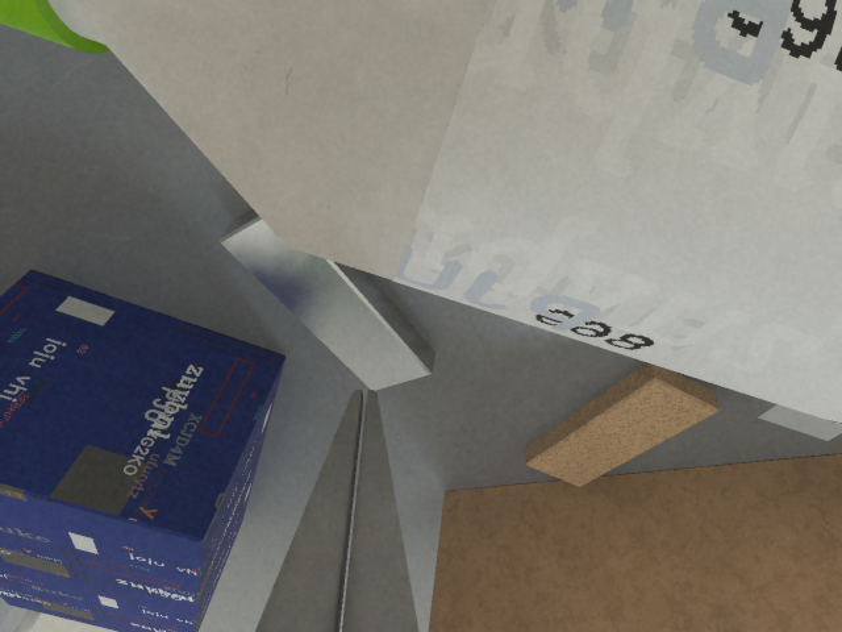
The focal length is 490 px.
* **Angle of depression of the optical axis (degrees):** 45
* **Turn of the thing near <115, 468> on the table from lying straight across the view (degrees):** 70
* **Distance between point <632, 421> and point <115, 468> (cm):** 16.0
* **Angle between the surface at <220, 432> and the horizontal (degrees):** 90
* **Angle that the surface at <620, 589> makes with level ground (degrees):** 90
